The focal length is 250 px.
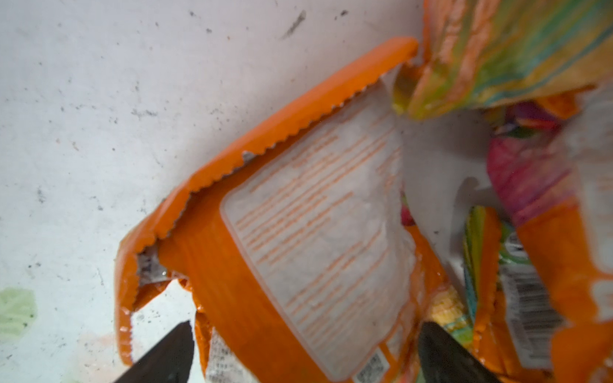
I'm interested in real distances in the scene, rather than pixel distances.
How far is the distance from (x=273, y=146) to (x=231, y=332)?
44mm

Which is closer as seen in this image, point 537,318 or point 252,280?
point 252,280

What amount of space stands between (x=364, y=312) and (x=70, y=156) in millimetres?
133

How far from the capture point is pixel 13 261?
12.2 cm

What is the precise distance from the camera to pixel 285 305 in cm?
6.2

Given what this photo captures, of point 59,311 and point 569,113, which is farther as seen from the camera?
point 59,311

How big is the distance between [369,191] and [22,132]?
0.14 metres

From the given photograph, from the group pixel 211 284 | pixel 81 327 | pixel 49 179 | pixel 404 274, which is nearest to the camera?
pixel 211 284

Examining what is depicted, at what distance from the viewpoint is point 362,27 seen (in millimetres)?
92

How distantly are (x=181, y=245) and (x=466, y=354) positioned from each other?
8.7 centimetres

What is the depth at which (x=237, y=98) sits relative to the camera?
99 mm

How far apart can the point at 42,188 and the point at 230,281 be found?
115mm

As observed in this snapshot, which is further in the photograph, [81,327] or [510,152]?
[81,327]

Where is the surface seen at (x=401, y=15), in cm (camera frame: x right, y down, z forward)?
(3.4, -6.0, 9.0)

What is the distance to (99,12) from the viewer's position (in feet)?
0.30

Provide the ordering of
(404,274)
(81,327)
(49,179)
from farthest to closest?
(81,327)
(49,179)
(404,274)

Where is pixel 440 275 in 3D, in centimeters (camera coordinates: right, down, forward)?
(5.8, 3.4, 10.7)

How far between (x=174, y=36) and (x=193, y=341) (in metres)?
0.11

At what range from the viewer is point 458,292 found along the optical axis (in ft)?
0.38

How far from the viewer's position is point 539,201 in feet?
0.22

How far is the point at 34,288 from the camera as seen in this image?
12.6 centimetres

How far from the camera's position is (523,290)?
0.09 metres

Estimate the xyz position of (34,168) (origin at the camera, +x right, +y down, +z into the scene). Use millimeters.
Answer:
(-121, -10, 109)
